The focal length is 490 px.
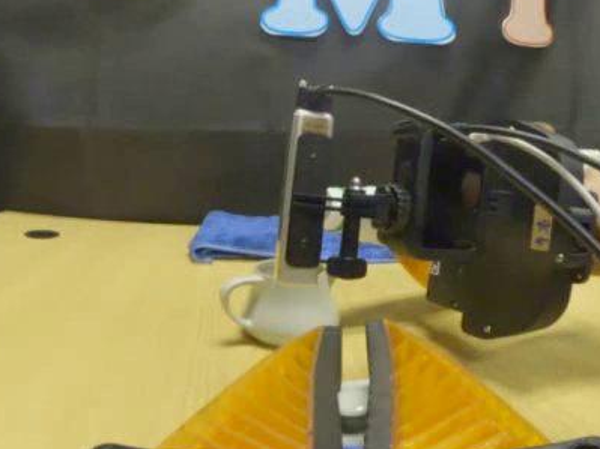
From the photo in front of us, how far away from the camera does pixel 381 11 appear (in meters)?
0.806

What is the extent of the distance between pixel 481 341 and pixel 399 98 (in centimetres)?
58.0

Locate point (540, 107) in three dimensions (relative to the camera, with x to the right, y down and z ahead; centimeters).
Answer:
(50.9, -26.3, 89.4)

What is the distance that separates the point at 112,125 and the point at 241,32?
302mm

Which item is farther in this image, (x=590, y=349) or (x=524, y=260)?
(x=590, y=349)

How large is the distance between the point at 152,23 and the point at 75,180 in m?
0.358

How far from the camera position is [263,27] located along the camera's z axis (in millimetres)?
787

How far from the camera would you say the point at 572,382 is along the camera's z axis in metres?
0.334

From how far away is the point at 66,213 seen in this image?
0.854 m

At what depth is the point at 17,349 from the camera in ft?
1.219

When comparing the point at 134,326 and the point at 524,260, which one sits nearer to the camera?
the point at 524,260

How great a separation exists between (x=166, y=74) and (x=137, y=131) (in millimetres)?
126

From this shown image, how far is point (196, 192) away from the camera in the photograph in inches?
33.64

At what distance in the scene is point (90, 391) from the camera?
331 mm

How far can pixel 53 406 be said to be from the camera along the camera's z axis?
0.301 m

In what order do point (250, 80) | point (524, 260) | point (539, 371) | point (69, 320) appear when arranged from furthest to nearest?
point (250, 80) > point (69, 320) > point (539, 371) > point (524, 260)

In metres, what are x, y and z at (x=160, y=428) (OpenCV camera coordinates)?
(-0.097, 0.165, 0.297)
